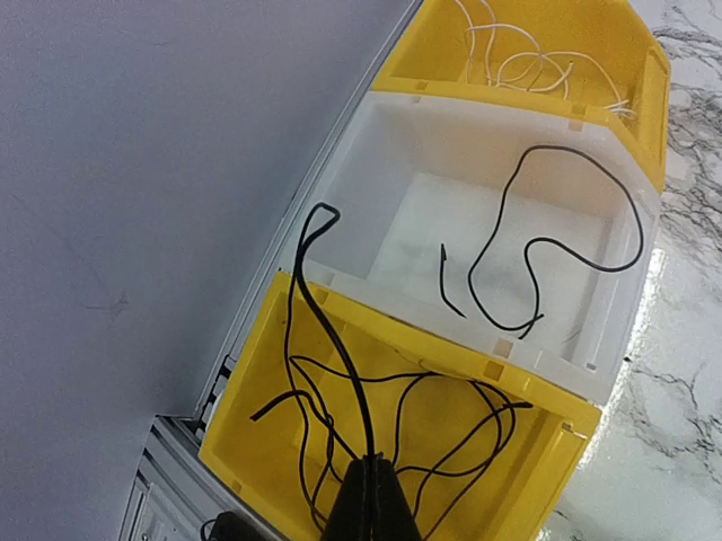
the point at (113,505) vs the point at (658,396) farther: the point at (113,505)
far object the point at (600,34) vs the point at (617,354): the point at (600,34)
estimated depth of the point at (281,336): 20.4 cm
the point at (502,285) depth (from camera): 22.3 cm
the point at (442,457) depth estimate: 20.7 cm
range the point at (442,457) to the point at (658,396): 13.4 cm
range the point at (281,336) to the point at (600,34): 28.7 cm
